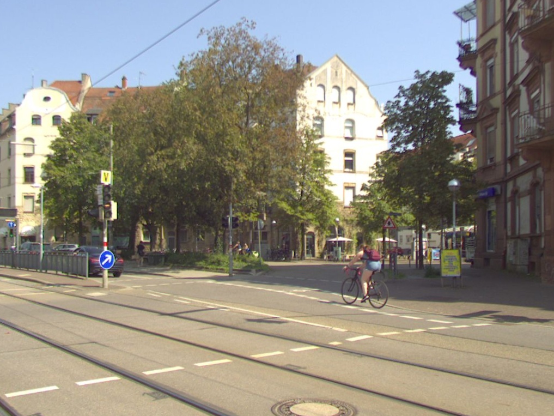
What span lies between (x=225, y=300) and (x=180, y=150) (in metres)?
13.5

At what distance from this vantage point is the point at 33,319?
10709 mm

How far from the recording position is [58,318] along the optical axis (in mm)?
10999

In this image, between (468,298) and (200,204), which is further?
(200,204)

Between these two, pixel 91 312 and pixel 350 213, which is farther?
pixel 350 213

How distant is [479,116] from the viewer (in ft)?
99.9

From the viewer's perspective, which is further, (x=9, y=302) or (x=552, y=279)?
(x=552, y=279)

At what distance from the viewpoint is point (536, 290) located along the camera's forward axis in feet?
56.1

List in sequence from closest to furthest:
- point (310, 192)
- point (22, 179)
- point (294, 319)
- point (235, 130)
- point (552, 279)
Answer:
point (294, 319) → point (552, 279) → point (235, 130) → point (310, 192) → point (22, 179)

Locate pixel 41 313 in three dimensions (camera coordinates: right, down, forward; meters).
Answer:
(-5.25, 2.27, 11.83)

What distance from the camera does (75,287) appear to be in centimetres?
1865

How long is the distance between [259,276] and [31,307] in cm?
1486

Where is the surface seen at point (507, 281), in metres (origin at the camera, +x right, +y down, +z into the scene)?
(8.90, 2.77, 21.22)

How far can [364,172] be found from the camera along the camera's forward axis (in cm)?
5804

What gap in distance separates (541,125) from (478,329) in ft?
38.7

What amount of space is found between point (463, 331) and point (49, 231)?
6094 centimetres

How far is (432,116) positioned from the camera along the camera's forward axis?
30.1 m

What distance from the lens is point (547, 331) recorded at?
10027mm

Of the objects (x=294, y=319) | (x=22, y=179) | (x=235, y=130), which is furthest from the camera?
(x=22, y=179)

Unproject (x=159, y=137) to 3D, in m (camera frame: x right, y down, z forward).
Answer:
(-7.73, -4.51, 35.73)

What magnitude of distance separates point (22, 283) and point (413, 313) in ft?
51.1

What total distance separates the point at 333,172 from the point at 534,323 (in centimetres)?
4596

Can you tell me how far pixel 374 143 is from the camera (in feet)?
192
